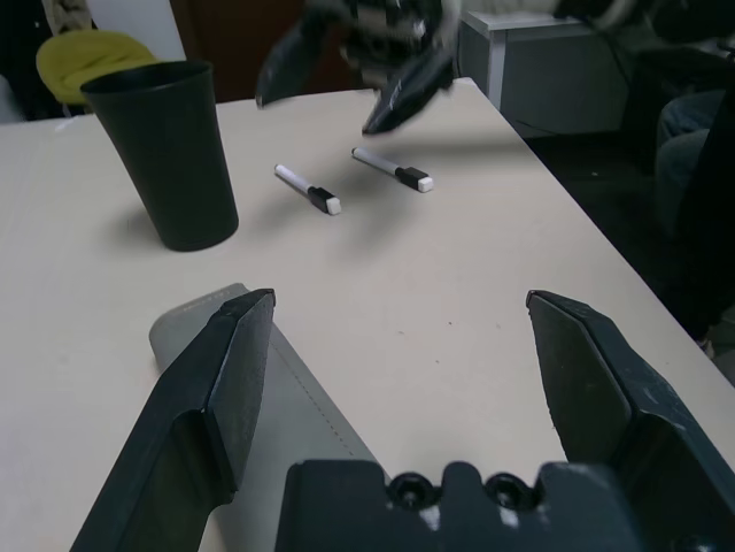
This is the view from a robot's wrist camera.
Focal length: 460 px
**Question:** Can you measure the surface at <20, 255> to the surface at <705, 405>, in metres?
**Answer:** 0.450 metres

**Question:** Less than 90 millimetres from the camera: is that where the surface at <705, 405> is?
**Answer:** no

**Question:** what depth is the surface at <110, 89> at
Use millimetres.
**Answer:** 300 millimetres

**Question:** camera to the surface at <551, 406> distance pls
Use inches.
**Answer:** 4.2 inches

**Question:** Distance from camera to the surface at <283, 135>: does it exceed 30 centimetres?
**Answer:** yes

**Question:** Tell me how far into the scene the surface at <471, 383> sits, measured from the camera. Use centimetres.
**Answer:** 21.4 centimetres

